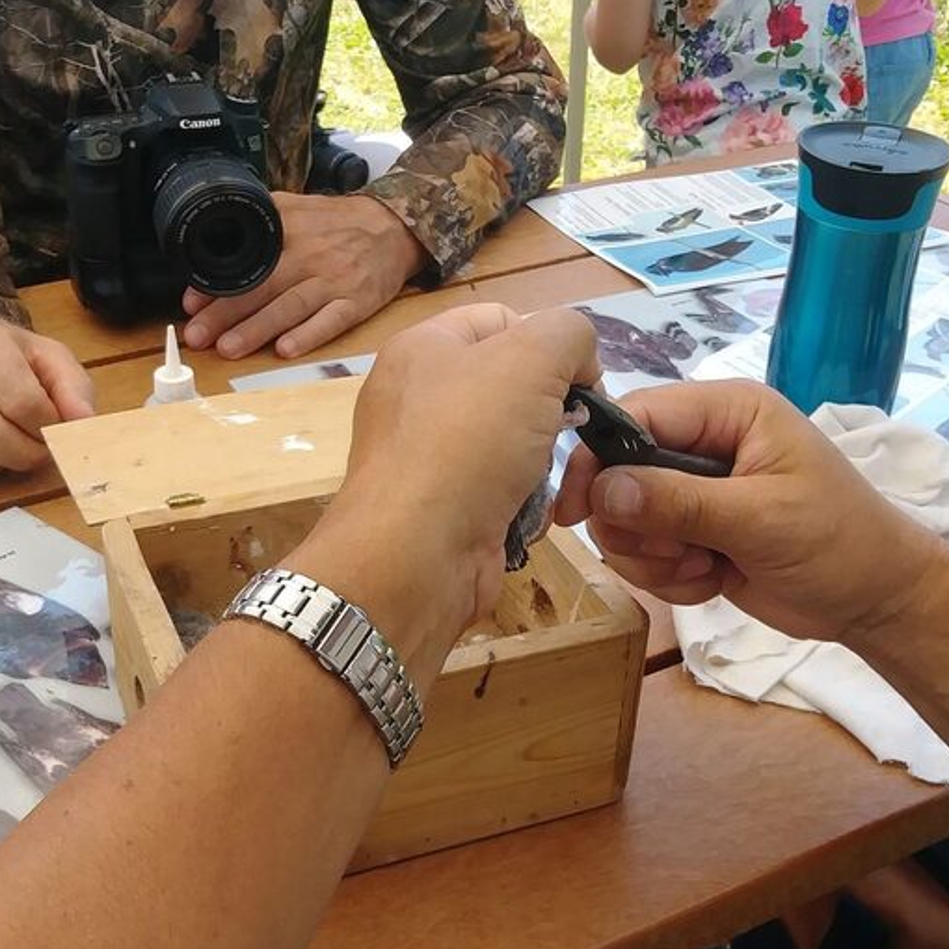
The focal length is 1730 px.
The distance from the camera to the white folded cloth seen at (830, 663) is 95.4 centimetres.
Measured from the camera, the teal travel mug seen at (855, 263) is 109.3 centimetres away.
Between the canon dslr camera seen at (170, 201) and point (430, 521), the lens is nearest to point (430, 521).
